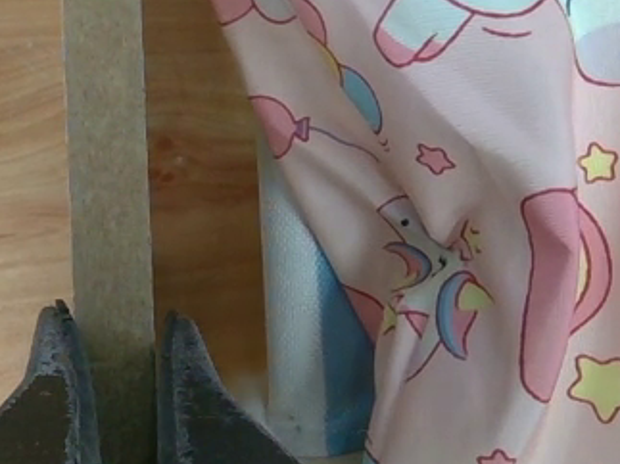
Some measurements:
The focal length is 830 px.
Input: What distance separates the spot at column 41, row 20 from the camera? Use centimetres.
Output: 26.8 cm.
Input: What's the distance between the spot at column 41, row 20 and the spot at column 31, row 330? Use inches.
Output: 4.1 in.
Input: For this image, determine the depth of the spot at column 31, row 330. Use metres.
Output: 0.263 m.
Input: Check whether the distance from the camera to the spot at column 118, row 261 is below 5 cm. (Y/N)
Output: N.
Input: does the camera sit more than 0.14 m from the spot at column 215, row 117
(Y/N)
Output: Y.
